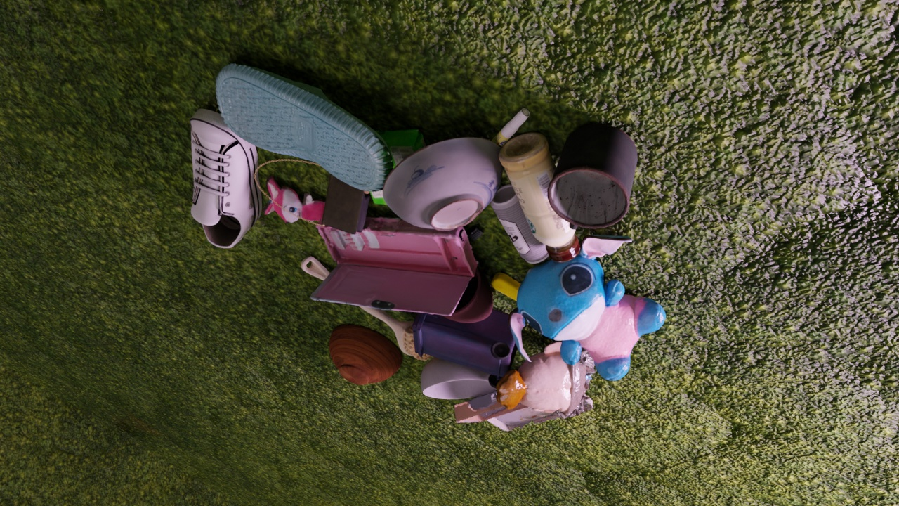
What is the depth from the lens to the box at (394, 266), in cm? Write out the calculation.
Opposite edges: (327, 249), (477, 265)
True size parallel to the image plane ≈ 21.0 cm
Size in pixels = √((477 - 327)² + (265 - 249)²) = 151 px
Focal length ≈ 640 px
Depth = focal length × true size / size in pixels = 640 × 21.0 / 151 = 89.0 cm
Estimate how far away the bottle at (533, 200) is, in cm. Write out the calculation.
Opposite edges: (519, 135), (558, 261)
True size parallel to the image plane ≈ 15.5 cm
Size in pixels = √((558 - 519)² + (261 - 135)²) = 132 px
Depth = focal length × true size / size in pixels = 640 × 15.5 / 132 = 75.2 cm
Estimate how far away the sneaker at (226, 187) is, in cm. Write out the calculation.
Opposite edges: (218, 113), (219, 248)
True size parallel to the image plane ≈ 19.4 cm
Size in pixels = √((219 - 218)² + (248 - 113)²) = 135 px
Depth = focal length × true size / size in pixels = 640 × 19.4 / 135 = 92.0 cm
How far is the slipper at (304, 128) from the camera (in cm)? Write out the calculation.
Opposite edges: (215, 87), (394, 163)
True size parallel to the image plane ≈ 23.7 cm
Size in pixels = √((394 - 215)² + (163 - 87)²) = 194 px
Depth = focal length × true size / size in pixels = 640 × 23.7 / 194 = 78.2 cm
